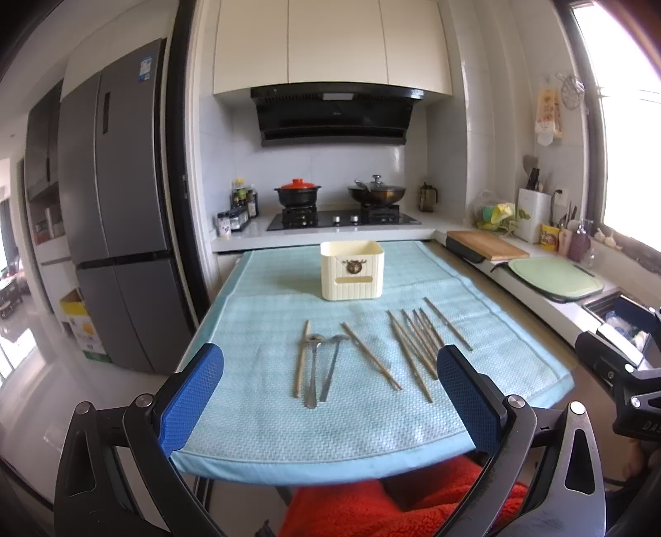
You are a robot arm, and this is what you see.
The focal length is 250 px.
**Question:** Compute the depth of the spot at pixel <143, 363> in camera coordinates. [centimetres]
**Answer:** 123.9 cm from the camera.

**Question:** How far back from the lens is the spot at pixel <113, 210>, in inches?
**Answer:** I'd say 34.8 in.

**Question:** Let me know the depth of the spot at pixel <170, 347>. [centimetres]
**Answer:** Its depth is about 119.2 cm.

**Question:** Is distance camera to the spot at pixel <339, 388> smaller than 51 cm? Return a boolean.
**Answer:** True

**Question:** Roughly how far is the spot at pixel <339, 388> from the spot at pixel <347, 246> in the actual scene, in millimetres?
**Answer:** Estimated: 441 mm.

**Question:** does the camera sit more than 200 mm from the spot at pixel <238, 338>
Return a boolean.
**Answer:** True

